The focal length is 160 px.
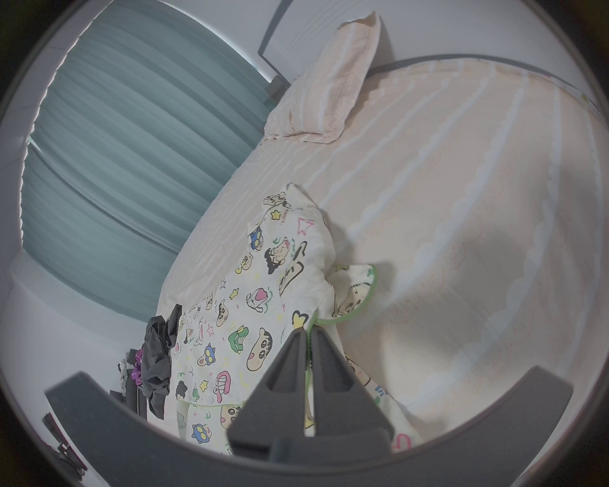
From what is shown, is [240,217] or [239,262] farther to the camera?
[240,217]

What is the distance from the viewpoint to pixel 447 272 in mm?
103

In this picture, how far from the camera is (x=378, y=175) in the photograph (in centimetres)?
19.1

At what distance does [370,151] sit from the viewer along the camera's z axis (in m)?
0.223

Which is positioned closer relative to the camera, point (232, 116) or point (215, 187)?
point (232, 116)

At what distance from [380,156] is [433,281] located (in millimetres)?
184

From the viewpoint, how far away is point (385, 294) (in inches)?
5.10

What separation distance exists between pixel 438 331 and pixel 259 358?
0.180 m

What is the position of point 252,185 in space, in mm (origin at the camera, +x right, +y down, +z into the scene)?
(-178, -199, 529)

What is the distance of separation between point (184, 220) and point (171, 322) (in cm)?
123.6

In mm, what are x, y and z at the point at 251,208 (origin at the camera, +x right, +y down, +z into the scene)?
(-140, -93, 420)

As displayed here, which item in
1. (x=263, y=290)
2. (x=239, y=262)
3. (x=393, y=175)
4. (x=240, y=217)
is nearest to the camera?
(x=393, y=175)

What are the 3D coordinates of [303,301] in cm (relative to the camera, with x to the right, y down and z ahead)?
(0.0, 3.7, 10.2)

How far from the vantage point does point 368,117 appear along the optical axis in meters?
0.276

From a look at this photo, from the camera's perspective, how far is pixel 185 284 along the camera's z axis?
0.580 meters

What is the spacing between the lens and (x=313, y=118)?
0.344 meters

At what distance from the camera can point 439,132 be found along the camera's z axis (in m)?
0.152

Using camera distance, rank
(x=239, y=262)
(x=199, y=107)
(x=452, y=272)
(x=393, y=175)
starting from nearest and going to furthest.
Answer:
(x=452, y=272), (x=393, y=175), (x=239, y=262), (x=199, y=107)

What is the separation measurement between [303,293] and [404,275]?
8.8 cm

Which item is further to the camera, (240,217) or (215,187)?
(215,187)

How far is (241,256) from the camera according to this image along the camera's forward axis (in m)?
0.327

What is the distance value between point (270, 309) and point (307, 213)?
0.407 feet

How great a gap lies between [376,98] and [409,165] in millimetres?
295
